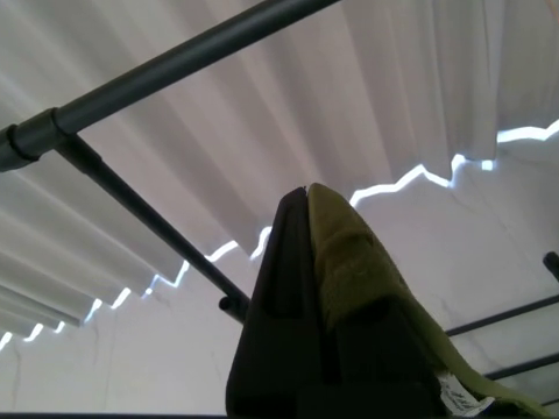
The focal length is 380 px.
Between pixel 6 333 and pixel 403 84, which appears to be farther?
pixel 6 333

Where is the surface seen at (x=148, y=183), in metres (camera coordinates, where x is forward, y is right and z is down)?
(1.297, -0.451, -0.090)

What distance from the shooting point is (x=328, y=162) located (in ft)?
4.477

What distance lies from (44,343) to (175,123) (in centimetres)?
135.3

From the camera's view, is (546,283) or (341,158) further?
(341,158)

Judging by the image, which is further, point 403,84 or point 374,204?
point 374,204

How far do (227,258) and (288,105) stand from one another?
2.517 ft

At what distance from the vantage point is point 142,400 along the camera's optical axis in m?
1.422

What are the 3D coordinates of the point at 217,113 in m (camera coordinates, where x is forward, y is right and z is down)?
(1.146, -0.188, -0.293)

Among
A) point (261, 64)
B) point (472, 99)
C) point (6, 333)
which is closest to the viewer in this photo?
point (261, 64)

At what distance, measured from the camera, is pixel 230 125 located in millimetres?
1187

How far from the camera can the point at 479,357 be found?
1070 mm

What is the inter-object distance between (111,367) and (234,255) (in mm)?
693

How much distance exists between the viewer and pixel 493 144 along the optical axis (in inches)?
52.73

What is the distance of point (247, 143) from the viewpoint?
125.4cm

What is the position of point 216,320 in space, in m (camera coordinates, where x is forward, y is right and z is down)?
(1.485, -0.249, 0.441)

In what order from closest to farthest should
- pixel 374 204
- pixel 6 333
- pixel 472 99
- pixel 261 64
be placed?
pixel 261 64
pixel 472 99
pixel 374 204
pixel 6 333

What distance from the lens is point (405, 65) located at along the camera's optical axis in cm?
111.8

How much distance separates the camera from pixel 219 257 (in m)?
1.647

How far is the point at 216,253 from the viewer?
165.5 centimetres

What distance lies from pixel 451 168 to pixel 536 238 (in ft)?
1.215

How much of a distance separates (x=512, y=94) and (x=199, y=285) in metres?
1.377

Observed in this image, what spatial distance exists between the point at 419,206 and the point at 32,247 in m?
1.467
